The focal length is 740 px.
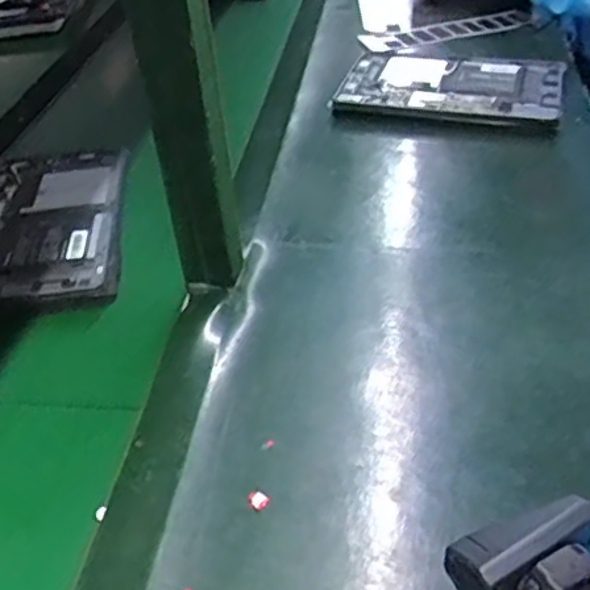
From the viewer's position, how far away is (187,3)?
18.59 inches

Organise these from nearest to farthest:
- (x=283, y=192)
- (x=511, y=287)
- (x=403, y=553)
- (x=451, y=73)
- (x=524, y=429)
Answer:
(x=403, y=553)
(x=524, y=429)
(x=511, y=287)
(x=283, y=192)
(x=451, y=73)

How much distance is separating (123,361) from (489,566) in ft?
1.091

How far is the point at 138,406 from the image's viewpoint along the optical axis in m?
0.537

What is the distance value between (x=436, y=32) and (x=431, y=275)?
1.901ft

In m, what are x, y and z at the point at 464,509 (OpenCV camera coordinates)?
(0.102, 0.129, 0.450)

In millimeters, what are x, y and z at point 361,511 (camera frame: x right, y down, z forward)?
(41, 132, 455)

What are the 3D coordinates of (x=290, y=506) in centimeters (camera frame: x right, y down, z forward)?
(-0.3, 13.2, 46.4)

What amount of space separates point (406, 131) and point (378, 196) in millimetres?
151

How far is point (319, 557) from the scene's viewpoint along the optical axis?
43.5 cm

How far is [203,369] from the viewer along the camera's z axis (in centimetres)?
55.1

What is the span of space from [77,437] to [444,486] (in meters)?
0.253

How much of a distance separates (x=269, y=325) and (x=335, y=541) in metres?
0.196

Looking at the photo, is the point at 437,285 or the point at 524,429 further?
the point at 437,285

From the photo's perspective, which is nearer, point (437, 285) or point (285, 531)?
point (285, 531)

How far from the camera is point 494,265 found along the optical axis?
0.631 m

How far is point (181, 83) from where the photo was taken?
0.504 m

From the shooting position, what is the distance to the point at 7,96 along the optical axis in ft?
4.177

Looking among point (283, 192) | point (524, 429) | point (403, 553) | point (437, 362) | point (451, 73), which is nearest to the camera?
point (403, 553)

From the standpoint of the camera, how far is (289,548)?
441mm

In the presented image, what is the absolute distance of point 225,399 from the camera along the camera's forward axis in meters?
0.527

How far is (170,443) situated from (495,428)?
219mm

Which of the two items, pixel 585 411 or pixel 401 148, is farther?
pixel 401 148
